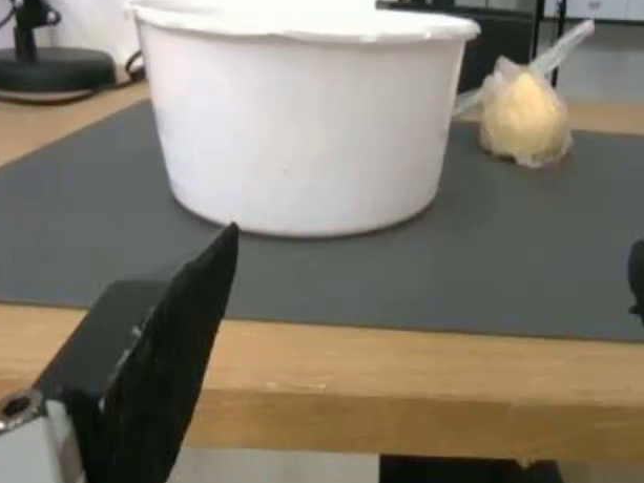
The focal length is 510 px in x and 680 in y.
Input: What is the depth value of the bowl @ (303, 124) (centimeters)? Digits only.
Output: 28.3
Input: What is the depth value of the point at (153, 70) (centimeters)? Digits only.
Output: 31.2
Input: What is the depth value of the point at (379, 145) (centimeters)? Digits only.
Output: 30.0
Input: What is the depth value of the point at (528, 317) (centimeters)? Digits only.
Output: 24.4
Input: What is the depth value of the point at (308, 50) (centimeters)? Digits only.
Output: 26.6
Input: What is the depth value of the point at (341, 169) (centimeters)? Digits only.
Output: 29.8
